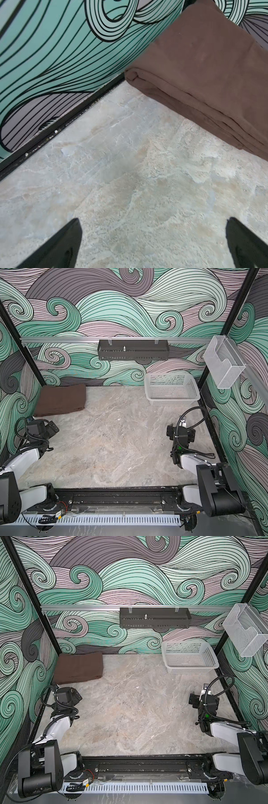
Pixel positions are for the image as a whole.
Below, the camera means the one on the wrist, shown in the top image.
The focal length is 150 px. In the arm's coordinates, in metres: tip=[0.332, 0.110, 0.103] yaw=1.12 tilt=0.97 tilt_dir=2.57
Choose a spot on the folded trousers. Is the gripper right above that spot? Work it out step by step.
Folded trousers: at (232, 81)
Going straight down, the gripper lands at: (137, 224)
Gap right in the image ≈ 0.161 m
Gap up in the image ≈ 0.214 m
Image right, in the arm's axes = (cos(yaw), sin(yaw)) = (cos(1.12), sin(1.12)) = (0.436, 0.900)
Image up, in the arm's axes = (-sin(yaw), cos(yaw)) = (-0.900, 0.436)
Move = gap right * image right + gap up * image up = 0.161 * (0.436, 0.900) + 0.214 * (-0.900, 0.436) = (-0.122, 0.238) m
New position = tip + move = (0.332, 0.110) + (-0.122, 0.238) = (0.210, 0.348) m
Distance to move = sqrt((-0.122)^2 + 0.238^2) = 0.267 m
Lined up (within 0.02 m)? 0.267 >= 0.02, so no
